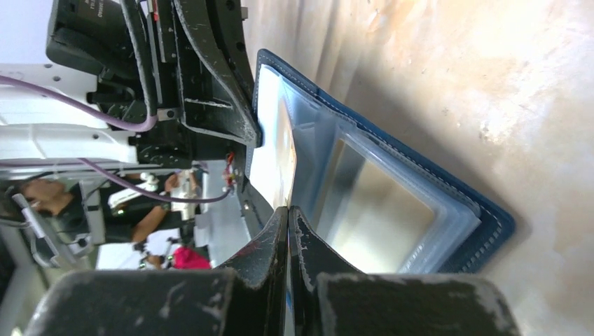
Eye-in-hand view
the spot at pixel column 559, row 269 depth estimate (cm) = 9
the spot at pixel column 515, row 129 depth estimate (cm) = 10
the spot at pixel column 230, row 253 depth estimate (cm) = 61
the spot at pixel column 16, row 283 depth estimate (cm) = 340
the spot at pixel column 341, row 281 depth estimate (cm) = 3
